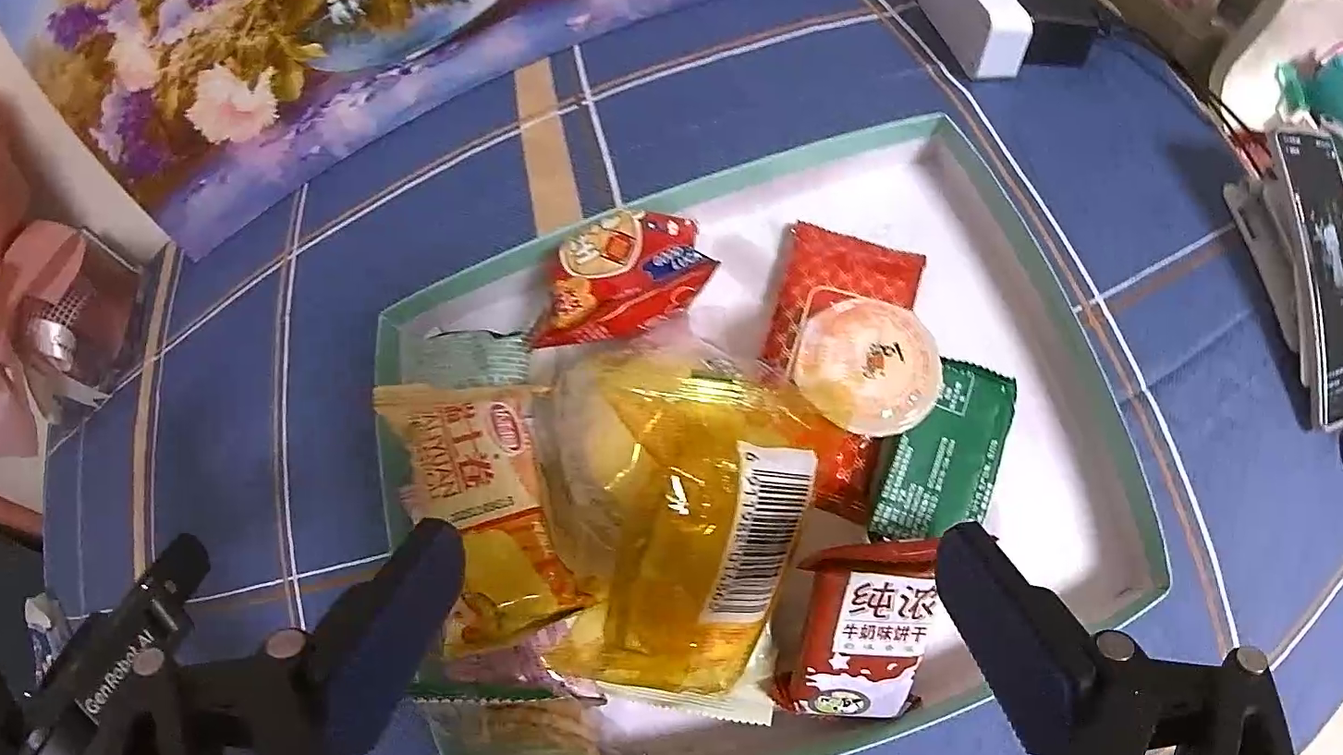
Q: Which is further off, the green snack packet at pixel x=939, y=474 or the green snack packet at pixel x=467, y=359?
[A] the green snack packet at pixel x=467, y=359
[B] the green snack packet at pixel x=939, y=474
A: [A] the green snack packet at pixel x=467, y=359
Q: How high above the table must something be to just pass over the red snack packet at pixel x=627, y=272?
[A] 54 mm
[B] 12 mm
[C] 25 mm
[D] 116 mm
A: [A] 54 mm
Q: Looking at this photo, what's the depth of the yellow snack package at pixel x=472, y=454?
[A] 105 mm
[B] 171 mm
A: [B] 171 mm
